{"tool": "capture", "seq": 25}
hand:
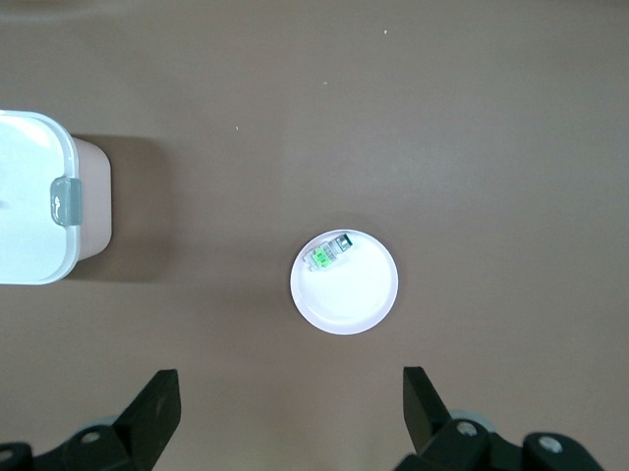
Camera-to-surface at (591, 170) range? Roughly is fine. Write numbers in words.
Sixty-three centimetres
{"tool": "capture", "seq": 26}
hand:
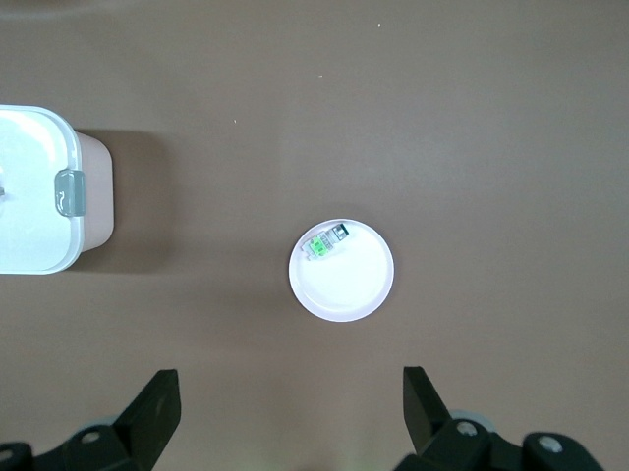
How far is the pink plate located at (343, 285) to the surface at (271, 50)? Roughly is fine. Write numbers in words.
Forty-three centimetres
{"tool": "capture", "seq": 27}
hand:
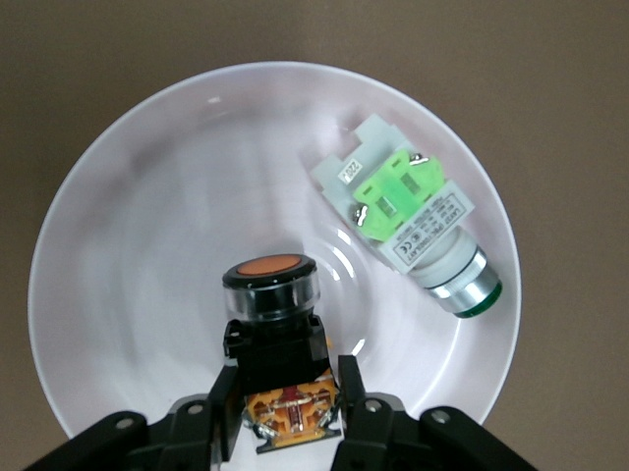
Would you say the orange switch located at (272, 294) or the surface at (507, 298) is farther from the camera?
The surface at (507, 298)
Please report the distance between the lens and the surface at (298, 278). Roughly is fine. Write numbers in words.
Thirteen centimetres
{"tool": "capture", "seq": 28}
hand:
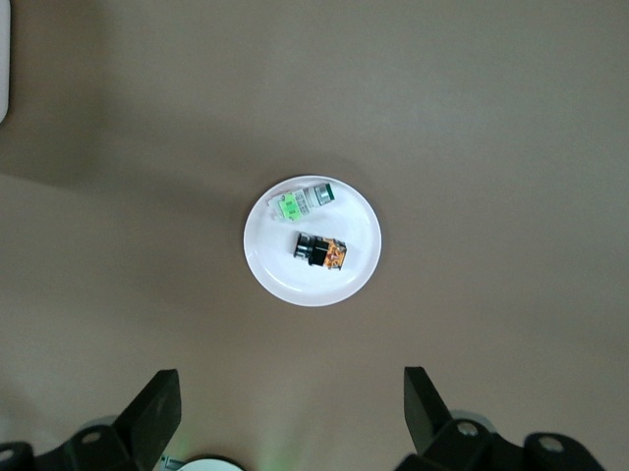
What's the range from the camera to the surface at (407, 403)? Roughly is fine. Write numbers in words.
Fourteen centimetres
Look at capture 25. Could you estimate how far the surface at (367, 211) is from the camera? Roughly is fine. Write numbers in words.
Sixty-six centimetres
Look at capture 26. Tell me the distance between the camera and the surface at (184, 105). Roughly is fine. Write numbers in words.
Sixty-six centimetres
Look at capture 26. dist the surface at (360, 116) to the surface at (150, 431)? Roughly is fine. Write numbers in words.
Sixty-one centimetres
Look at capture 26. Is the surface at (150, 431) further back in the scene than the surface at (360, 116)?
No
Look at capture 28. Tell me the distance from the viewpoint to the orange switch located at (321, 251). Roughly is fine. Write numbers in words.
Fifty centimetres
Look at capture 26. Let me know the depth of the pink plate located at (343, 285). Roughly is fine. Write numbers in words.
Sixty-eight centimetres
